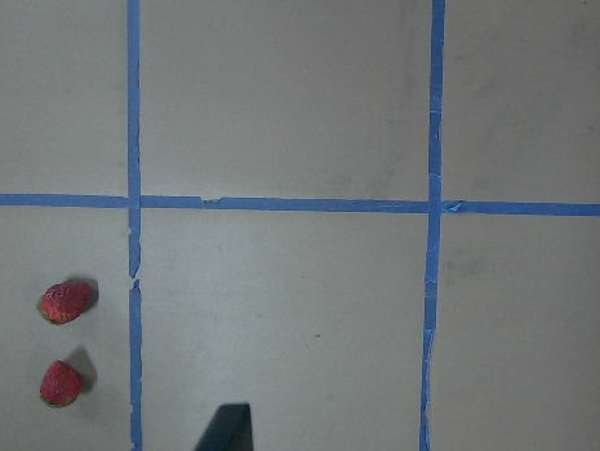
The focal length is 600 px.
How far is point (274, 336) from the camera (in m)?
0.490
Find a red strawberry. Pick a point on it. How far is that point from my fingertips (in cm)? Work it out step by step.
Where the fingertips would meet: pixel (430, 414), depth: about 16.0 cm
Red strawberry: pixel (61, 389), depth: about 47.0 cm
Forward = object depth - fingertip depth = 47.0 - 16.0 = 31.0 cm
Right of the fingertips: about -26.7 cm
Down from the fingertips: about 9.2 cm
Total distance = sqrt(forward^2 + right^2 + down^2) = sqrt(31.0^2 + (-26.7)^2 + 9.2^2) = 41.9 cm
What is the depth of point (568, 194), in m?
0.477
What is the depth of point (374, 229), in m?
0.481
